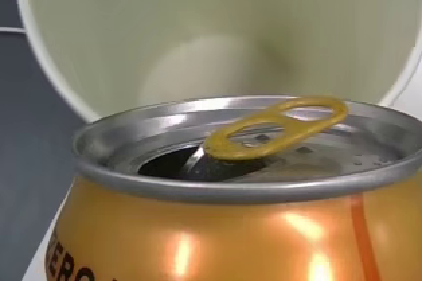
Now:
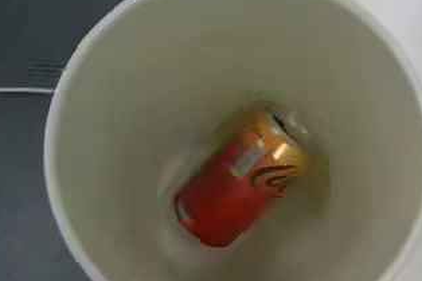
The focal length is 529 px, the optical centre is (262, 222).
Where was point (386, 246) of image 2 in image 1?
[375, 88]
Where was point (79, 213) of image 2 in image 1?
[53, 28]
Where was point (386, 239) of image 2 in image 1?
[376, 84]
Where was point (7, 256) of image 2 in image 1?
out of view
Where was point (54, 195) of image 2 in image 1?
out of view
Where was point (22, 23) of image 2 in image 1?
out of view
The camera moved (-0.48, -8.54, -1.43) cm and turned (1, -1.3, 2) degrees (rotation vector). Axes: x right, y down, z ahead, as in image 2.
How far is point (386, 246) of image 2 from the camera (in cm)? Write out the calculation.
In image 1: (375, 88)
Lens distortion: small
Without the rotation = (375, 88) rotated by (-1, 1.3, -2) degrees = (382, 93)
Disparity in y = 93 - 246 = -153 px
Pixels from centre = 93 - 222 = -129 px
Depth = (focal length * move down - pixels from centre * move ahead) / disparity = (529 * (-8.54) - (-129) * (-1.43)) / (-153) = (-4517.66 - 184.47) / (-153) = -4702.13 / (-153) = 30.7 cm
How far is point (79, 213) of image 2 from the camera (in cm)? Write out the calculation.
In image 1: (53, 28)
Lens distortion: small
Without the rotation = (53, 28) rotated by (-1, 1.3, -2) degrees = (62, 47)
Disparity in y = 47 - 213 = -166 px
Pixels from centre = 47 - 222 = -175 px
Depth = (focal length * move down - pixels from centre * move ahead) / disparity = (529 * (-8.54) - (-175) * (-1.43)) / (-166) = (-4517.66 - 250.25) / (-166) = -4767.91 / (-166) = 28.7 cm
